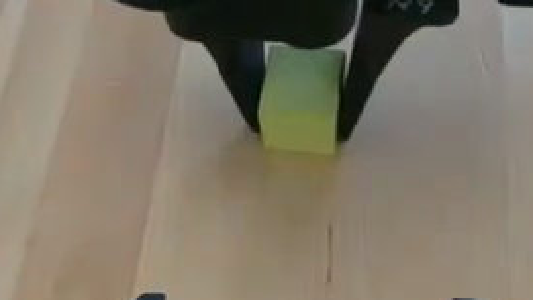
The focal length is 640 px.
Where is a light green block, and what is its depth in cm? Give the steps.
Pixel: (296, 112)
Edge pixels: (262, 96), (338, 103)
Size in the image = sqrt((338 - 262)^2 + (103 - 96)^2) = 76 px
Physical size: about 2.9 cm
Depth = focal length * physical size / size in the image = 640 * 2.9 / 76 = 24.4 cm
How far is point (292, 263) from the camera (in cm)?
24.5
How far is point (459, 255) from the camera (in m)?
0.24
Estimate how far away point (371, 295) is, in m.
0.24
